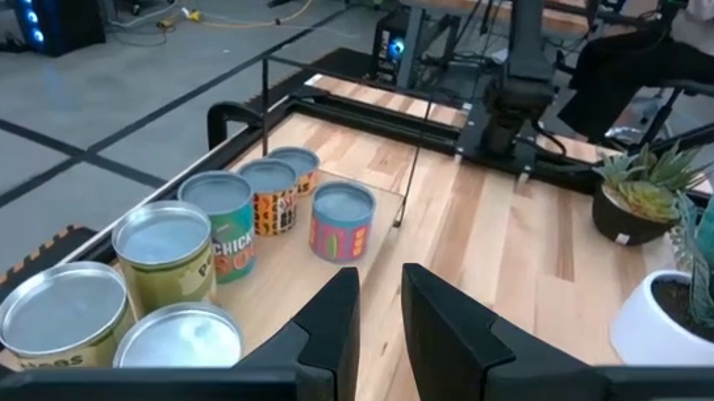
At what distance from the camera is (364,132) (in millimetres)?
760

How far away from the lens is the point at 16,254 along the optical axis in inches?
60.79

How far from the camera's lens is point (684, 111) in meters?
2.572

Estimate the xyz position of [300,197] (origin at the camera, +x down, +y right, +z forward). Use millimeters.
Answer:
(-3, -69, 515)

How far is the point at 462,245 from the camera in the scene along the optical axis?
1.811ft

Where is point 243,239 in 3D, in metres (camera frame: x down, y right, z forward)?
(0.036, -0.102, 0.379)

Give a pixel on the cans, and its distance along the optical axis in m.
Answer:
(224, 225), 0.356 m

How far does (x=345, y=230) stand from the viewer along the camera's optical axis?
1.345ft

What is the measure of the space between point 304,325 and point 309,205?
0.436 m

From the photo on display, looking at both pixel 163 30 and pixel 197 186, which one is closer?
pixel 197 186

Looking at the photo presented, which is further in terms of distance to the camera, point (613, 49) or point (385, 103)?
point (613, 49)

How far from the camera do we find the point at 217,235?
36.0 cm

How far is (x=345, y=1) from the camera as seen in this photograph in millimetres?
5047

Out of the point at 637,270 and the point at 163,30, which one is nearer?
the point at 637,270

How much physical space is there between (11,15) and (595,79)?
4.158 m

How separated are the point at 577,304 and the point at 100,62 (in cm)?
352.6

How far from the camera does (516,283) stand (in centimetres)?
51.0

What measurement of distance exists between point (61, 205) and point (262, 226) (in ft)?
5.893
